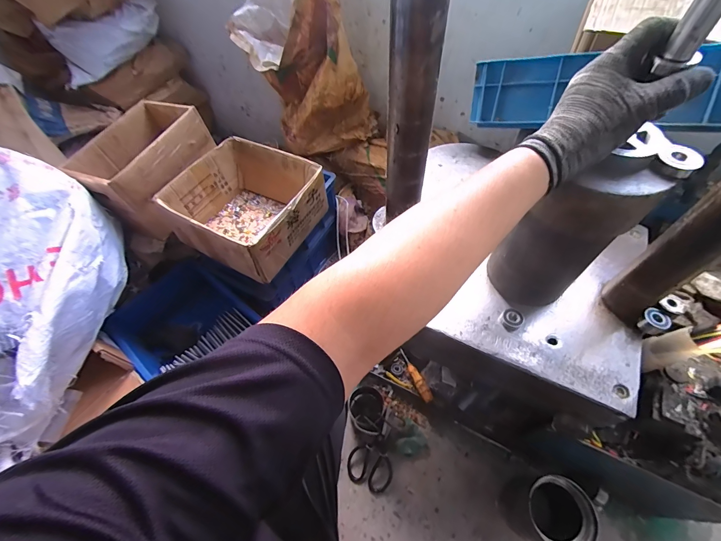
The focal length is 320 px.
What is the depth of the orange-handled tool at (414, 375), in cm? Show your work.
Edges: (399, 349), (431, 401)
Physical size across the view ≈ 16.8 cm
Size in the image = √((431 − 399)² + (401 − 349)²) = 61 px
Distance = focal length × physical size ÷ size in the image = 320 × 16.8 ÷ 61 = 88.1 cm
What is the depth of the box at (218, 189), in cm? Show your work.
Edges: (285, 151), (203, 254)
Physical size across the view ≈ 33.4 cm
Size in the image = √((285 − 203)² + (254 − 151)²) = 132 px
Distance = focal length × physical size ÷ size in the image = 320 × 33.4 ÷ 132 = 81.0 cm
